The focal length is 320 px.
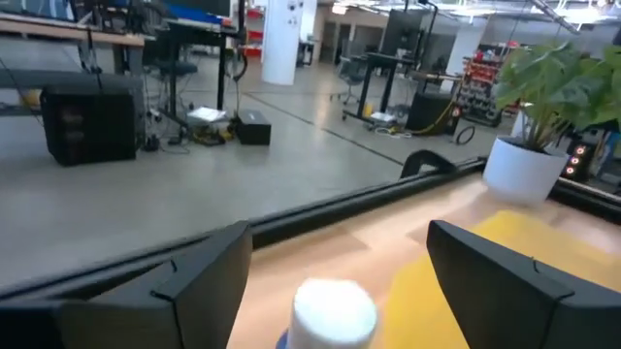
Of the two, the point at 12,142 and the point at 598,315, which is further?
the point at 12,142

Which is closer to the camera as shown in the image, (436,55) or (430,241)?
(430,241)

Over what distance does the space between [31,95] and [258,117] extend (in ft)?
5.332

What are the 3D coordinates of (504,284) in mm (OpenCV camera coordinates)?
(44, 24, 71)

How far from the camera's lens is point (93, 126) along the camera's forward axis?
2007 mm

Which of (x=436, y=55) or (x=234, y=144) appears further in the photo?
(x=436, y=55)

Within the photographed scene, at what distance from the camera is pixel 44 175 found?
1860mm

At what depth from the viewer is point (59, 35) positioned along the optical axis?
1.978 meters

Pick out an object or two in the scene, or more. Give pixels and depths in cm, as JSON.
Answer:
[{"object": "white column", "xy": [278, 39], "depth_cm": 490.2}, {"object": "white-capped paint bottle", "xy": [334, 312], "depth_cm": 9.6}]

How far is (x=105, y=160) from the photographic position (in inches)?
83.35

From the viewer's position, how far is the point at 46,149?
7.055 ft

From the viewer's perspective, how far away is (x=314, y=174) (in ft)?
8.268

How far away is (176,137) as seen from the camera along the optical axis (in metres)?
2.662

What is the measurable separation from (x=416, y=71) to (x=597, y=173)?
7.927 feet

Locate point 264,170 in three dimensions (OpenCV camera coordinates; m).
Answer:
(-0.379, -0.057, 2.439)

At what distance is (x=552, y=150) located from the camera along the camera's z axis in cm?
45.8

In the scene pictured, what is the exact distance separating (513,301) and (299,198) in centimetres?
204.0

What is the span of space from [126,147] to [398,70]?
11.310 ft
